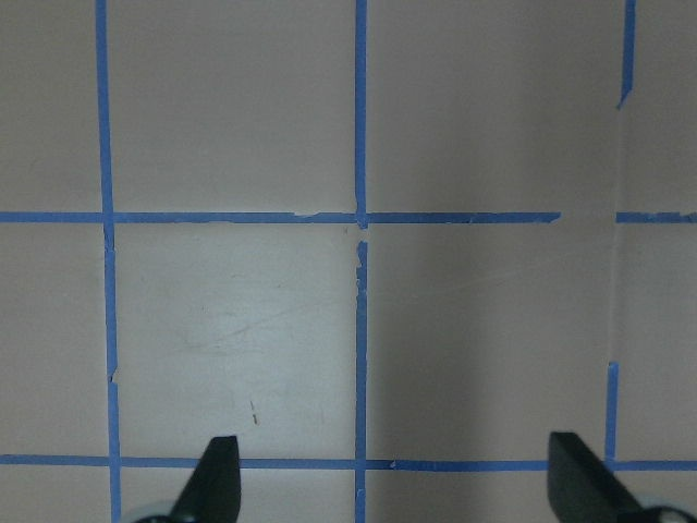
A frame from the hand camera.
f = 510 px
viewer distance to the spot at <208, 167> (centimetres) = 47.0
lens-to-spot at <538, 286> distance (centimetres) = 47.8
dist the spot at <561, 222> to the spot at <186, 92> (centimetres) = 36.2
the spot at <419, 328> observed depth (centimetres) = 48.7
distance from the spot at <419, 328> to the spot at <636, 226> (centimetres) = 22.1
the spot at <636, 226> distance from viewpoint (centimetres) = 46.9
